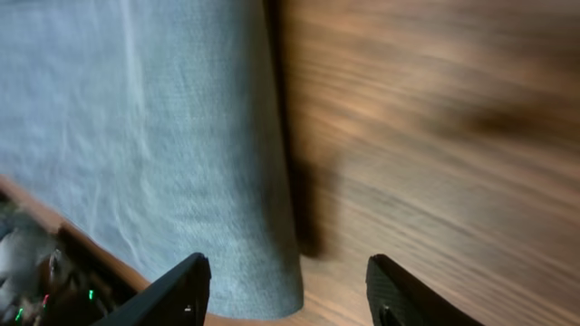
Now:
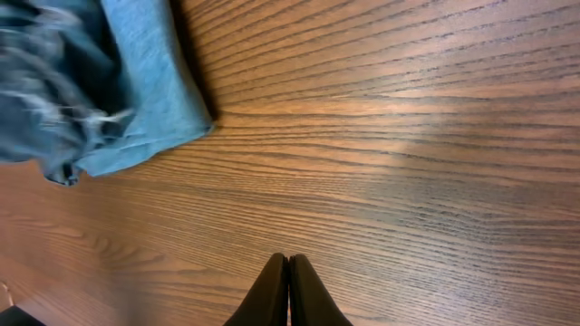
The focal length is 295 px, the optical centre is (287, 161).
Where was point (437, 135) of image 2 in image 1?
out of view
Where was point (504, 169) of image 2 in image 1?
out of view
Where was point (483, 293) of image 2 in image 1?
out of view
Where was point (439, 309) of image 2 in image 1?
out of view
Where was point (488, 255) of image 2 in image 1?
out of view
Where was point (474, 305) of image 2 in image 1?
out of view
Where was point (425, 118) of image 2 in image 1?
out of view
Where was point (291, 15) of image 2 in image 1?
out of view
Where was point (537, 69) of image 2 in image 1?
out of view
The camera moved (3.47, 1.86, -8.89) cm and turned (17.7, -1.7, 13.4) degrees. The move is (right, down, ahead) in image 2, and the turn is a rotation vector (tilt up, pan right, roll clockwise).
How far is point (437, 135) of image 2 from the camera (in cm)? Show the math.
Same point in image 1: out of view, so can't triangulate
Estimated depth ≈ 17.3 cm
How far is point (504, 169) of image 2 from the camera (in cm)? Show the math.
Same point in image 1: out of view, so can't triangulate
Estimated depth ≈ 16.0 cm
